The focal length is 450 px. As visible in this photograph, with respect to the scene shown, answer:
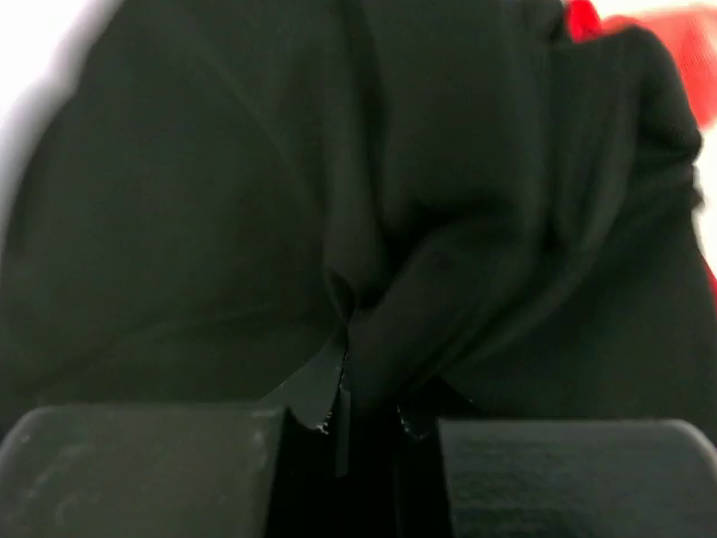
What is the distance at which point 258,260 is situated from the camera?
0.165 metres

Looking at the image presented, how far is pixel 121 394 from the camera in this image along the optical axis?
0.170 meters

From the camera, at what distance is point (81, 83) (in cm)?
20.1

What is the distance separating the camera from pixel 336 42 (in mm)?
142

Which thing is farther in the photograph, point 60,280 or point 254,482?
point 60,280

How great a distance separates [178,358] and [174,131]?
0.091 metres

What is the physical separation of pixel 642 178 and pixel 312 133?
0.100 meters

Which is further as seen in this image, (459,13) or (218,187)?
(218,187)

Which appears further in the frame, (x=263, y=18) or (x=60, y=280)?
(x=60, y=280)

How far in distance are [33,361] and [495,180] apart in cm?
19.1

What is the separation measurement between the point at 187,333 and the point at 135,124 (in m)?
0.093

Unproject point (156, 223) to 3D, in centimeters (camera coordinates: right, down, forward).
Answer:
(-8.0, -1.8, 17.8)

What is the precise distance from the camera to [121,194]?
0.185 m

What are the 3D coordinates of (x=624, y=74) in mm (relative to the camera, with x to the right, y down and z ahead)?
(74, -54, 122)

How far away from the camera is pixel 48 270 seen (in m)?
0.190

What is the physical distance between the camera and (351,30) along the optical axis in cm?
14.0

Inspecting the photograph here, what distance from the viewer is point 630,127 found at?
0.403ft
